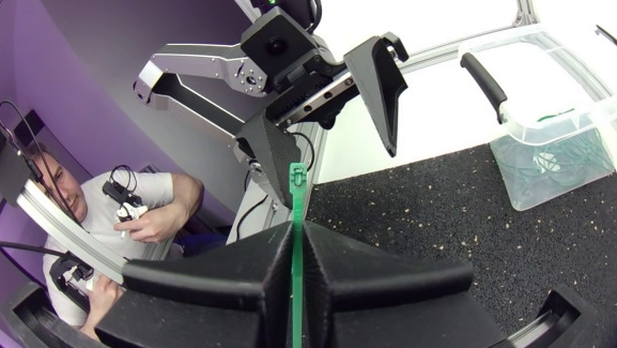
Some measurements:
Input: How far away does point x=169, y=20 sit from the point where this was shot (centimeters)?
Output: ~121.0 centimeters.
Input: Report the depth value at point x=270, y=8. Give it in centimeters.
Output: ~18.2 centimeters.
Input: Checking: how far is point x=434, y=291 from my camera right now (centimeters)?
Output: ~3.7 centimeters.
Input: Checking: how far is point x=328, y=164 from my camera right now (centimeters)?
Output: ~54.3 centimeters.
Input: Compute the depth of point x=367, y=209 in camera coordinates. Give it in centimeters.
Output: ~39.7 centimeters.
Input: Which is closer: point x=326, y=56, point x=121, y=145?
Output: Point x=326, y=56.
Input: What's the straight distance from point x=367, y=209 over to point x=434, y=291 (centimeters)?
Output: ~36.9 centimeters.
